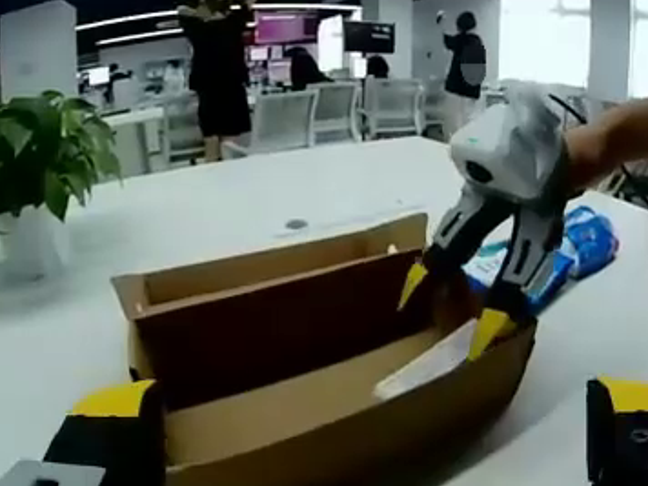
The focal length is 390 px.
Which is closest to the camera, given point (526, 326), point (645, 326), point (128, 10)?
point (526, 326)

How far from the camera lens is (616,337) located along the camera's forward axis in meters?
0.329

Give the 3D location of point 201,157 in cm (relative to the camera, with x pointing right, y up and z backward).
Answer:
(-107.5, 71.5, -315.2)

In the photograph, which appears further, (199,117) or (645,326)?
(199,117)

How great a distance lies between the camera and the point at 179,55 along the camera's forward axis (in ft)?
18.855

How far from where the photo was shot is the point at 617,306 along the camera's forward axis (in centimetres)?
37.7

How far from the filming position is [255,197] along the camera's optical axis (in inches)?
32.24

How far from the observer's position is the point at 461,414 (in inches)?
10.01

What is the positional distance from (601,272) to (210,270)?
0.537m

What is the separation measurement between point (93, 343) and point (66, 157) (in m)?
0.304

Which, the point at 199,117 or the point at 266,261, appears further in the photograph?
the point at 199,117

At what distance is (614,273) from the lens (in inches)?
17.34

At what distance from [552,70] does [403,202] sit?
17.476 ft

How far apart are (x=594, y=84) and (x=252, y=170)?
16.571 ft

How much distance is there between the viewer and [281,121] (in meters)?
2.221

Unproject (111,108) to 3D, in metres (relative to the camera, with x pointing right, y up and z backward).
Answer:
(-3.040, 1.787, -4.572)

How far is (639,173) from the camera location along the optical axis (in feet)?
6.292

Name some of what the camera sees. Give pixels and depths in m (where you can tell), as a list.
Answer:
- blue wrapped pack (570, 248): 0.450 m
- leafy potted plant (20, 175)
